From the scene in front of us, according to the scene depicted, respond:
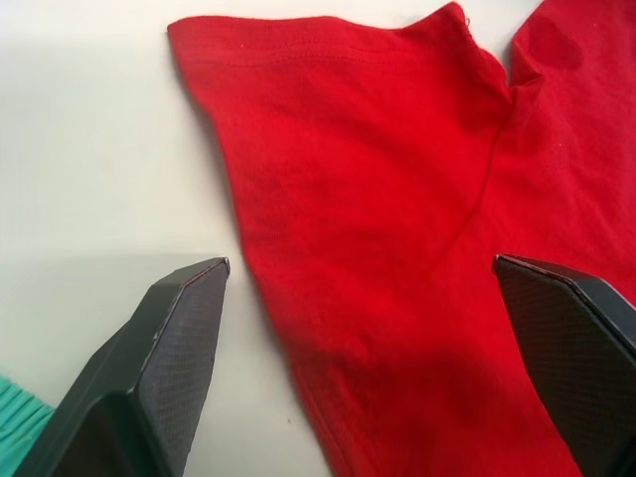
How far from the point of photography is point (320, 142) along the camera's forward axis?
0.116m

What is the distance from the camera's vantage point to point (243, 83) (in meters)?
0.118

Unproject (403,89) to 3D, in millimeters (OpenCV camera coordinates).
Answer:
(32, -55, 145)

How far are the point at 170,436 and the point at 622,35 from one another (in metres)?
0.253

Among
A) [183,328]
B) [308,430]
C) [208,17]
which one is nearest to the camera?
[183,328]

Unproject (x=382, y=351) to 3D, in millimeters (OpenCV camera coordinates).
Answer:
(15, 27, 94)

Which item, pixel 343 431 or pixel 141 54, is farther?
pixel 141 54

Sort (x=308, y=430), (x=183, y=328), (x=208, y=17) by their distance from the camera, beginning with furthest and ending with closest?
(x=208, y=17) → (x=308, y=430) → (x=183, y=328)

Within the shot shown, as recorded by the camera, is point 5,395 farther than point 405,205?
No

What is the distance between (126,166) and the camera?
112 millimetres

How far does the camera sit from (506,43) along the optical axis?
0.583 ft

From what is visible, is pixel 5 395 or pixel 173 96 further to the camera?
pixel 173 96

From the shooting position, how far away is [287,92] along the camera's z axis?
12.0 cm

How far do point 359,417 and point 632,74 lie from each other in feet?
0.672

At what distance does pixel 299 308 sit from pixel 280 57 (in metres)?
0.084

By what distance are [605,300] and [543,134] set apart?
0.347 feet

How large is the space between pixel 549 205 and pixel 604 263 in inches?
1.13

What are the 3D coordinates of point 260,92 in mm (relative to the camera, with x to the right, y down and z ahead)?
(-17, -44, 118)

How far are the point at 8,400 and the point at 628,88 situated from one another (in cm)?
25.1

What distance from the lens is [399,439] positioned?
0.289 feet

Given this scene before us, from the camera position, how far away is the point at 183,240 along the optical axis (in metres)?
0.109

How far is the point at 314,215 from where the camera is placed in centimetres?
10.6

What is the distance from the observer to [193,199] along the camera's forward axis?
0.375 feet
